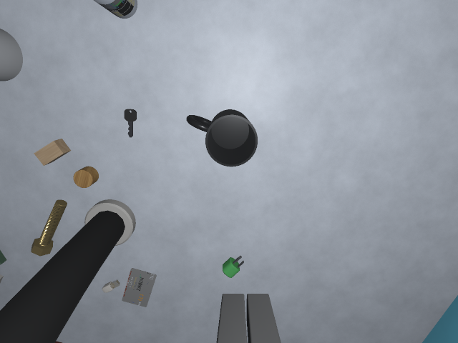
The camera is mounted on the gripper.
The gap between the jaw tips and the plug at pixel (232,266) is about 44.2 centimeters.
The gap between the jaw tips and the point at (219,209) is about 42.3 centimeters.
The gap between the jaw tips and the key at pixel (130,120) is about 43.3 centimeters.
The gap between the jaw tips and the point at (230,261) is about 44.7 centimeters.
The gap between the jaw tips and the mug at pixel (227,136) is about 39.6 centimeters.
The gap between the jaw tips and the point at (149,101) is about 42.8 centimeters.
